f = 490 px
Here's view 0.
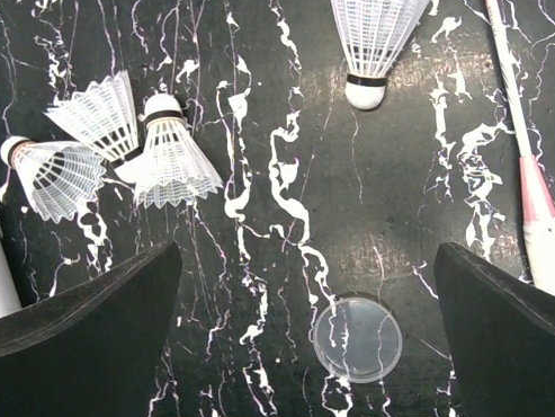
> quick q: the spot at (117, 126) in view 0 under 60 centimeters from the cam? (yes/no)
yes
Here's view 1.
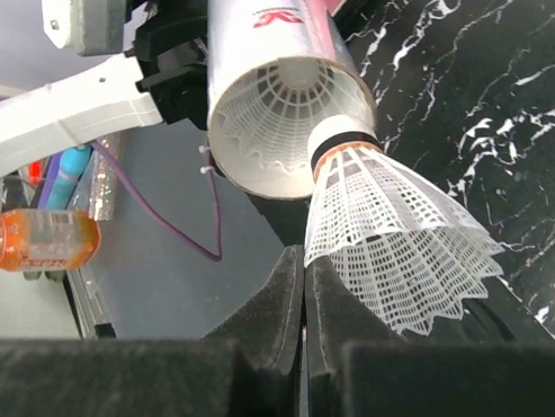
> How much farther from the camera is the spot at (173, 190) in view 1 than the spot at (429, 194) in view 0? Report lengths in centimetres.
36.4 centimeters
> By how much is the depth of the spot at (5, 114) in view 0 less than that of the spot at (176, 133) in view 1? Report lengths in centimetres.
29.0 centimeters
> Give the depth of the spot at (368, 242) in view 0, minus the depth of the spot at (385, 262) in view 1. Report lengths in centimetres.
20.6 centimeters
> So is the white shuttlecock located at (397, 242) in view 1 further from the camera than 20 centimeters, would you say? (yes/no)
no
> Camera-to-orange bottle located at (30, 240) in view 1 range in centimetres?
approximately 77.8 centimeters
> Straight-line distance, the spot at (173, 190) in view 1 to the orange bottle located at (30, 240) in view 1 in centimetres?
approximately 25.7 centimeters
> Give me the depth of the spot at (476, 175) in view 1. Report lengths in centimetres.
approximately 38.3 centimeters
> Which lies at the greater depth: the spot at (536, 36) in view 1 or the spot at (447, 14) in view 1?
the spot at (447, 14) in view 1
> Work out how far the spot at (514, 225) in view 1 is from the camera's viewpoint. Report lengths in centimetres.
approximately 35.9 centimeters
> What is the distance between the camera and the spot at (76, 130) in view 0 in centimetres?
approximately 34.6 centimeters
